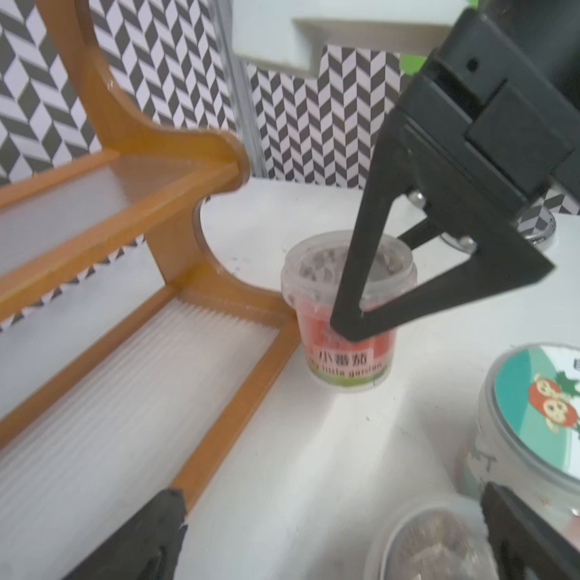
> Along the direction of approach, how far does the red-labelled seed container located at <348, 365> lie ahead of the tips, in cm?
It's 8.4 centimeters.
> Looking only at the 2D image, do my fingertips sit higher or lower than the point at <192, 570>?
The fingertips are higher in the 2D image.
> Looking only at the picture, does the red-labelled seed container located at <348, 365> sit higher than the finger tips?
Yes.
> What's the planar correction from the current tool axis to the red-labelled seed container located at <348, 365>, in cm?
It's 2.1 centimeters to the right and 2.0 centimeters down.
